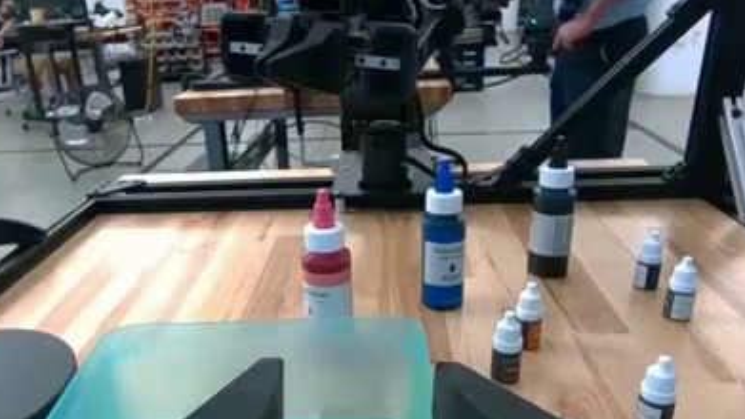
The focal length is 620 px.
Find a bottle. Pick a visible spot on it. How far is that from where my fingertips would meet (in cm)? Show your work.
Where the fingertips would meet: pixel (369, 394), depth: about 11.0 cm
Bottle: pixel (442, 219), depth: about 48.0 cm
Ahead = object depth - fingertip depth = 48.0 - 11.0 = 37.0 cm
Right of the fingertips: about 9.1 cm
Down from the fingertips: about -7.1 cm
Straight-line distance = sqrt(ahead^2 + right^2 + down^2) = sqrt(37.0^2 + 9.1^2 + (-7.1)^2) = 38.8 cm
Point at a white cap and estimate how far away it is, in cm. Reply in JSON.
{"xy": [658, 391], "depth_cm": 33.6}
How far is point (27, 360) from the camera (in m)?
0.422
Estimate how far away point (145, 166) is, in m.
4.446
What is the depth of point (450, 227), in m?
0.481
